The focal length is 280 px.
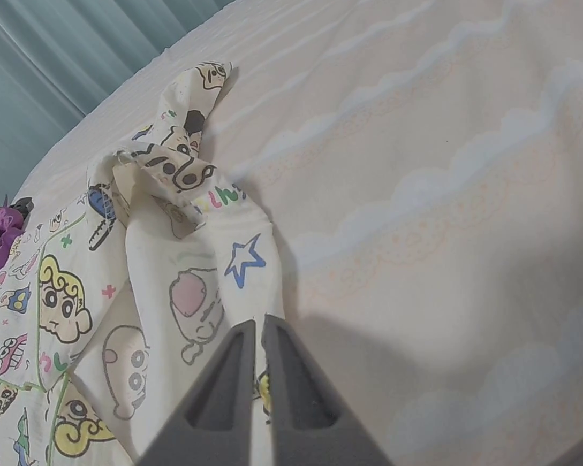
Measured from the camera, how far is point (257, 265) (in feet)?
0.36

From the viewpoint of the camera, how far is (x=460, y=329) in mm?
80

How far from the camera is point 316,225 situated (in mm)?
125

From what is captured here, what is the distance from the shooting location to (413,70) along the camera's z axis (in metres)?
0.14

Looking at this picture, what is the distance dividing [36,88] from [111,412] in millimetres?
1765

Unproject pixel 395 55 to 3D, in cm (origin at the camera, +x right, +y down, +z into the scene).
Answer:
(7.5, -11.6, 15.9)

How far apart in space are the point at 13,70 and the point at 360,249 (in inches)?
73.70

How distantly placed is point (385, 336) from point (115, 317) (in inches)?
4.97

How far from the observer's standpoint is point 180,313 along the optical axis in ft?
0.34

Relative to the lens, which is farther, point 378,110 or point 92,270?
point 378,110

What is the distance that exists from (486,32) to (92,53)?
159.1 cm

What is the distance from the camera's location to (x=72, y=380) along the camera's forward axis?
0.12 metres

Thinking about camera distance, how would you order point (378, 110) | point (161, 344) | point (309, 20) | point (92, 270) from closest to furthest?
point (161, 344) → point (92, 270) → point (378, 110) → point (309, 20)

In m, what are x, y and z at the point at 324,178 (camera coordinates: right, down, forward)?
(0.016, -0.026, 0.135)

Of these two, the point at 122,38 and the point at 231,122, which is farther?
the point at 122,38

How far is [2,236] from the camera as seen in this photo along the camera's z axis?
37.7 centimetres

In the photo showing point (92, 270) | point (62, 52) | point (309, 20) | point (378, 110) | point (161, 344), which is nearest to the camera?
point (161, 344)

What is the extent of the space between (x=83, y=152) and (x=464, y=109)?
676 millimetres

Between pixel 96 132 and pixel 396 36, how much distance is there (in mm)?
698

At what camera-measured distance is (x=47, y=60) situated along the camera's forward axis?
89.9 cm

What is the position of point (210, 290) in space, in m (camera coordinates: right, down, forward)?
(-0.033, 0.025, 0.112)

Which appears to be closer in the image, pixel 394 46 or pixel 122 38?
pixel 394 46

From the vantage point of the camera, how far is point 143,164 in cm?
10.7
